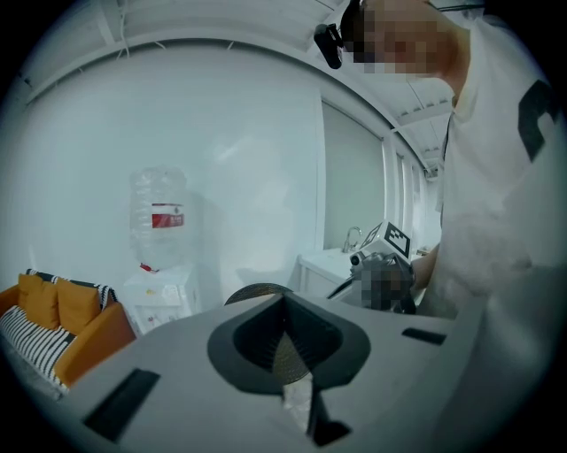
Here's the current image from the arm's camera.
Query: hey which is further back, the point at (361, 206) or the point at (285, 193)
Result: The point at (361, 206)
Query: Could you estimate how far the point at (265, 151) is from the camera? Measure in m.
Result: Roughly 0.881 m
Query: In terms of depth, which comes first from the camera: the point at (330, 264) or the point at (331, 195)?
Result: The point at (330, 264)
